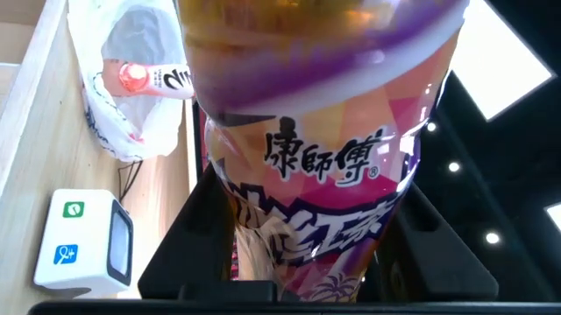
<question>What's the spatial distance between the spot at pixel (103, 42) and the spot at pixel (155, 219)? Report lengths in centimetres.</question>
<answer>around 44.9 centimetres</answer>
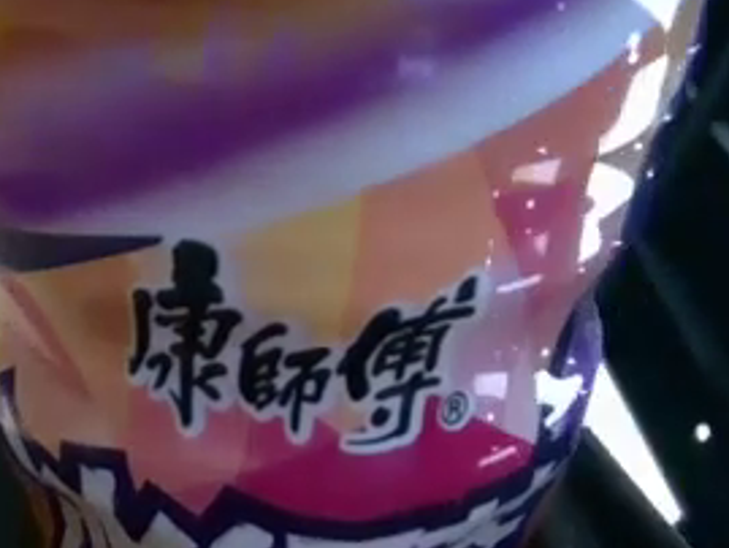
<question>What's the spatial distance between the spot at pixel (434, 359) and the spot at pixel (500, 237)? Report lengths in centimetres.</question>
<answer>around 1.0 centimetres</answer>
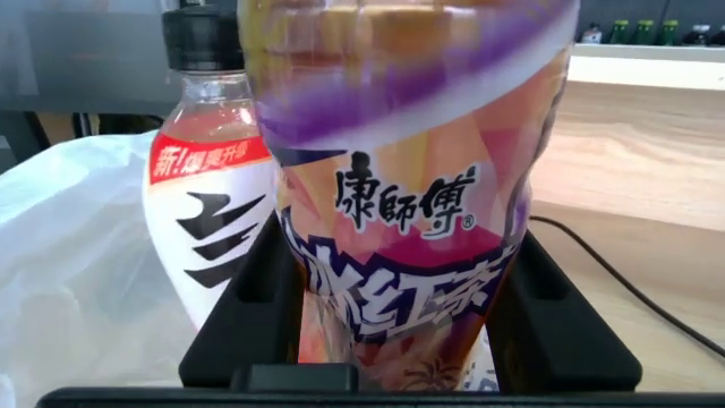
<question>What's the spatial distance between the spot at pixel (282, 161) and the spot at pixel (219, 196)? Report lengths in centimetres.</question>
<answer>around 3.2 centimetres</answer>
